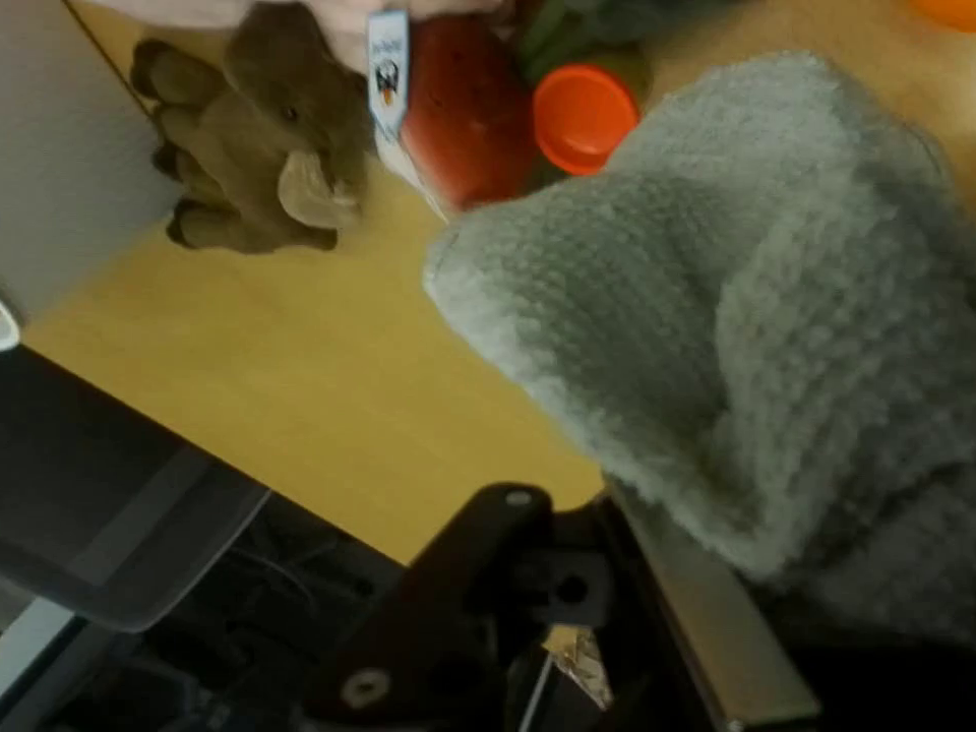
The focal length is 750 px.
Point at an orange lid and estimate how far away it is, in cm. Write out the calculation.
Position in the image: (587, 110)
Endpoints: (545, 155), (611, 74)
Span in the image = √((611 − 545)² + (155 − 74)²) = 104 px
Actual span ≈ 4.8 cm
Distance = focal length × actual span ÷ span in the image = 750 × 4.8 ÷ 104 = 34.6 cm
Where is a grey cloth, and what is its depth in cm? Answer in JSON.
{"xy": [894, 455], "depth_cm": 9.6}
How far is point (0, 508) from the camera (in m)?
0.760
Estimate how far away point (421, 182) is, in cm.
33.7
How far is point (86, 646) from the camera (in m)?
2.492
